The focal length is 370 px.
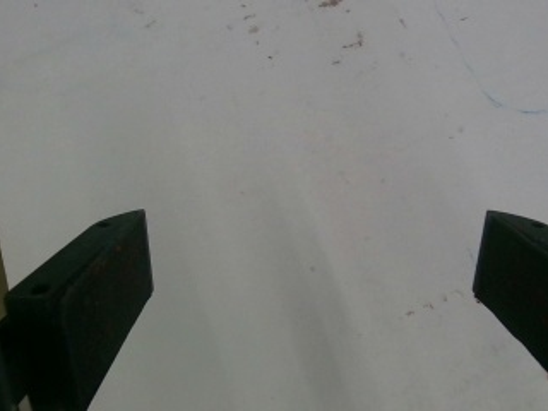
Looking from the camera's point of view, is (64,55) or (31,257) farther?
(64,55)

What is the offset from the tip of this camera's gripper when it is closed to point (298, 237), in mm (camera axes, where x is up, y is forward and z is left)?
(-12, 98, -4)

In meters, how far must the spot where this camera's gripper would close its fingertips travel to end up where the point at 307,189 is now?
0.105

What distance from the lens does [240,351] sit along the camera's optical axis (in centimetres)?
19.9

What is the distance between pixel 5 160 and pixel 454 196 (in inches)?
10.56

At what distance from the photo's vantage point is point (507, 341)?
0.640ft

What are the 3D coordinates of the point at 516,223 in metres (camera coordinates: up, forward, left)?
(-0.004, 0.085, -0.056)

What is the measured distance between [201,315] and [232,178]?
0.079 metres

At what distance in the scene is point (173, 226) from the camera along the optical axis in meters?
0.214

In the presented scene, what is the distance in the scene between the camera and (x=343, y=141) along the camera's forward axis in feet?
0.725

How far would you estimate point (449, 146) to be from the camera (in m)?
0.218

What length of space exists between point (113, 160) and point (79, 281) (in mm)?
175

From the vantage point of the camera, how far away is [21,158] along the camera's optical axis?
226mm

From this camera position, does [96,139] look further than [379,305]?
Yes

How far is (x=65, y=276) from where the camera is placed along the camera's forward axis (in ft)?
0.214

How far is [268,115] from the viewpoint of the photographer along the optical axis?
22.6 centimetres

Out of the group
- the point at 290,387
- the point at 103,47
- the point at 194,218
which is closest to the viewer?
the point at 290,387

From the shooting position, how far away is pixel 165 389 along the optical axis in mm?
197

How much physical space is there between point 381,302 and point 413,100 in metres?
0.122

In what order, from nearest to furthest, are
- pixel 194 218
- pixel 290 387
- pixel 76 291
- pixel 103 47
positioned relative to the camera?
1. pixel 76 291
2. pixel 290 387
3. pixel 194 218
4. pixel 103 47

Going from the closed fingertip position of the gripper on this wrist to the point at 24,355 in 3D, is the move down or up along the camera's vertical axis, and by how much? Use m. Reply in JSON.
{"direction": "down", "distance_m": 0.019}

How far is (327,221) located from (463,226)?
0.250 ft

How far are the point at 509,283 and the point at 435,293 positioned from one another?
124mm

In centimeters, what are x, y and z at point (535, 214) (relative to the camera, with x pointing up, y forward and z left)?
(-0.5, 20.9, -14.8)

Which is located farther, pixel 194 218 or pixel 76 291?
pixel 194 218

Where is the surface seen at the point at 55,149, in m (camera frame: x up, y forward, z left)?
(0.034, 0.226, 0.133)

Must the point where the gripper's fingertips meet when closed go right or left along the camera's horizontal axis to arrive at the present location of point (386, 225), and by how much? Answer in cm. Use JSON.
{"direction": "right", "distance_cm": 5.4}
